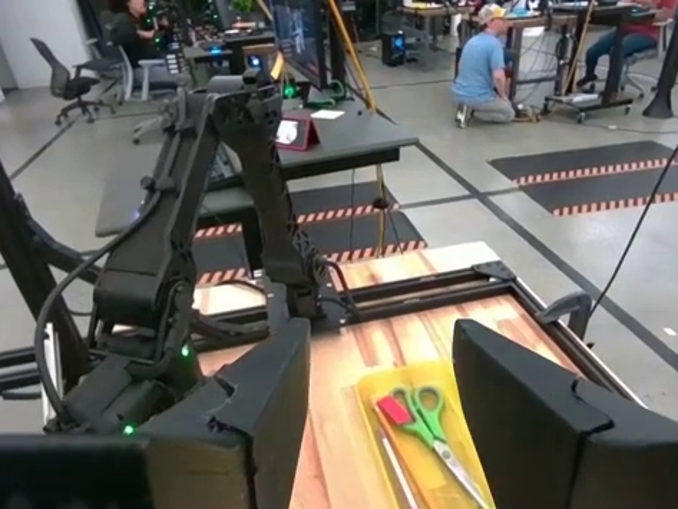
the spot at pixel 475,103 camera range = 4.40 m
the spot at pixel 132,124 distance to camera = 5.08 m
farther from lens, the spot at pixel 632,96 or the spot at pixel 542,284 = The spot at pixel 632,96
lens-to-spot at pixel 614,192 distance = 3.10 m
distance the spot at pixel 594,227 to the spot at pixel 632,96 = 2.77 m
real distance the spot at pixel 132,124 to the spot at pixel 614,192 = 4.67 m
